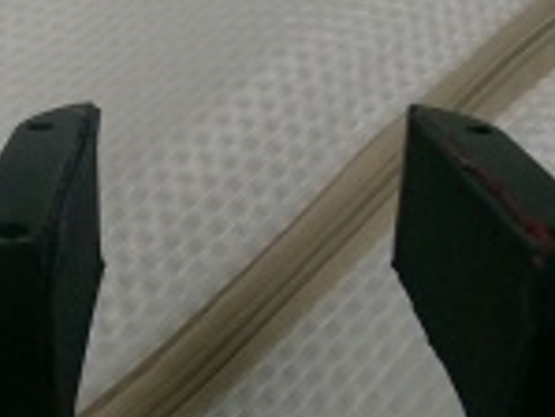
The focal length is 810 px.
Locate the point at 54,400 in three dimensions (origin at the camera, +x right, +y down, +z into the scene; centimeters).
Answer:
(-2.2, 1.9, 7.9)

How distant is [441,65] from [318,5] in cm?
3.1

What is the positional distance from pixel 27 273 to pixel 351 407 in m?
0.09

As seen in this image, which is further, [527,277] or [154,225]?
[154,225]

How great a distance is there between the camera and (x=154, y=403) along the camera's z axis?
13.8 centimetres

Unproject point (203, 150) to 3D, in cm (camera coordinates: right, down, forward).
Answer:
(-1.6, -1.2, 16.5)

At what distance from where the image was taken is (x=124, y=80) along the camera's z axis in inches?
6.90

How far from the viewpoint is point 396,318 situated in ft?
0.51

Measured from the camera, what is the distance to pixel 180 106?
17.1 cm

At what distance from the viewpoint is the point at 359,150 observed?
0.17 metres

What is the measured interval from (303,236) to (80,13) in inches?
2.95

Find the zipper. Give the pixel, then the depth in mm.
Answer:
[504,53], 193 mm

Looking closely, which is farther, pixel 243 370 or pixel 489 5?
pixel 489 5

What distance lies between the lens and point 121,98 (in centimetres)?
17.3

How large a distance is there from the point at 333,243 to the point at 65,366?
9.0 centimetres

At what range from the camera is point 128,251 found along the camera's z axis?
0.502 feet

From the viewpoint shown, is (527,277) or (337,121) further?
(337,121)

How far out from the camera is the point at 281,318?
0.16 metres
